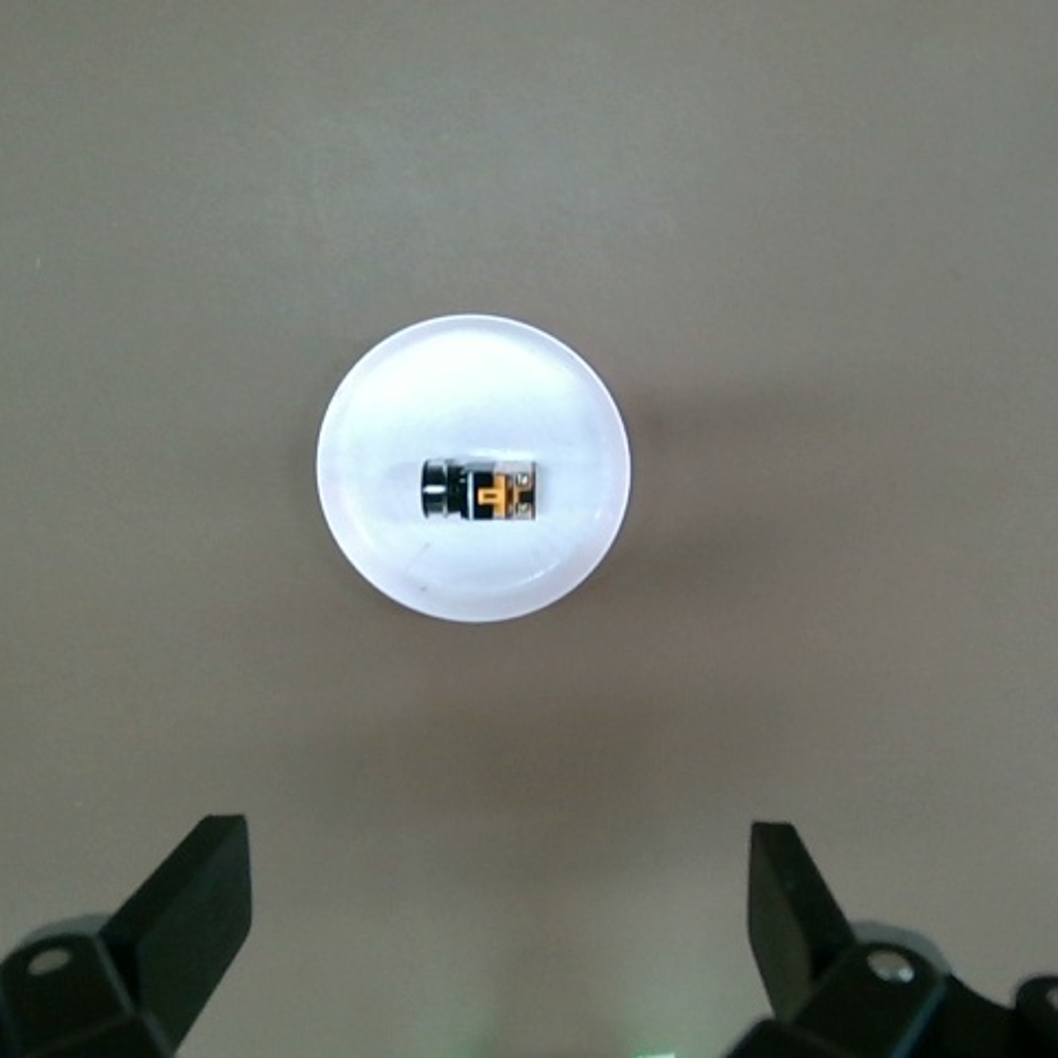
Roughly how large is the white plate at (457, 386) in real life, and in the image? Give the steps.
Real size ≈ 18.4 cm
Edges: (318, 468), (629, 468)
Size in the image = 629 − 318 = 311 px
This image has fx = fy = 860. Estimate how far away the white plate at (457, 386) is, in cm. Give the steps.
Distance = focal length × real size / size in the image = 860 × 18.4 / 311 = 50.9 cm
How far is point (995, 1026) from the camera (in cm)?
10.0
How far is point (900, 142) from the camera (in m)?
0.485
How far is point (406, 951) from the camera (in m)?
0.607
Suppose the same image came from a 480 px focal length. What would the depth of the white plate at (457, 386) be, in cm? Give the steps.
Distance = focal length × real size / size in the image = 480 × 18.4 / 311 = 28.4 cm
